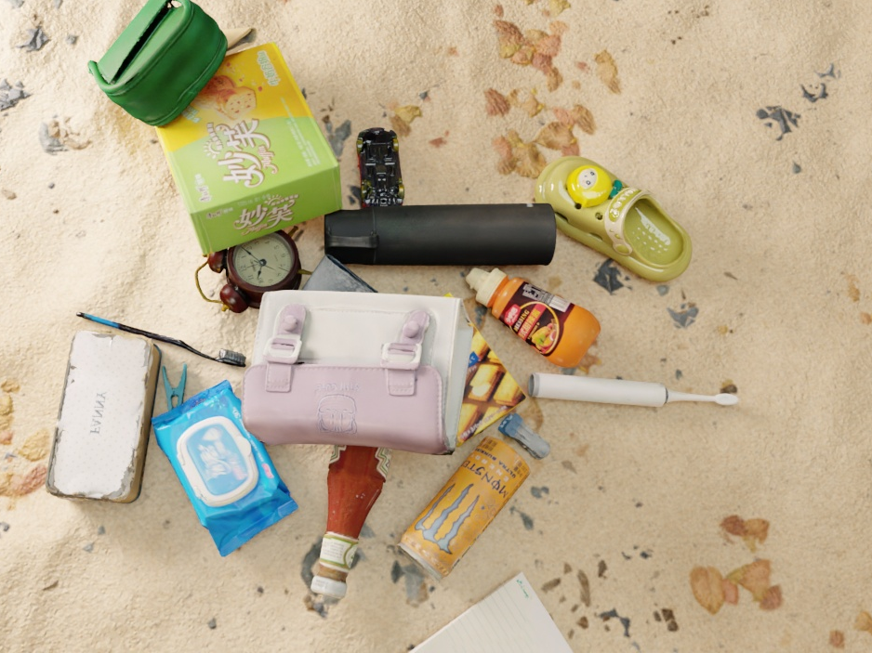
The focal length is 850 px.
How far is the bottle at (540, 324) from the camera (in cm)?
90.5
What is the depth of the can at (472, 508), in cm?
84.5
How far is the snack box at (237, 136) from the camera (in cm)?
90.2
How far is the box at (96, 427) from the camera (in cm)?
85.6
